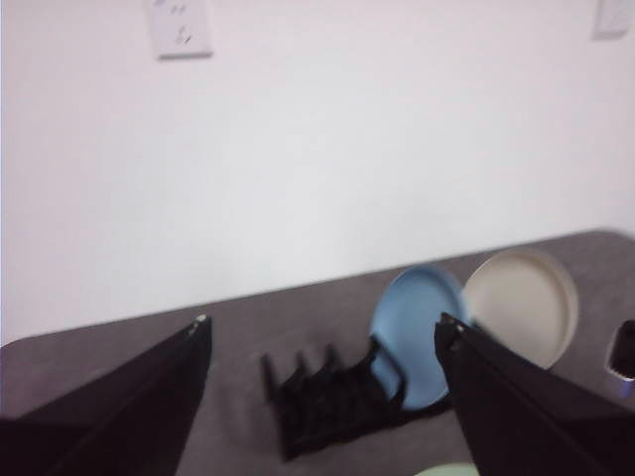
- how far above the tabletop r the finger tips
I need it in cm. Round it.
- around 42 centimetres
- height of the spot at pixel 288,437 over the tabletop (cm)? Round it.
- around 4 centimetres
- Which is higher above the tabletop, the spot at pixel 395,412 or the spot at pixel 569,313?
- the spot at pixel 569,313
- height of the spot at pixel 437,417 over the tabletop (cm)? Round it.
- around 0 centimetres
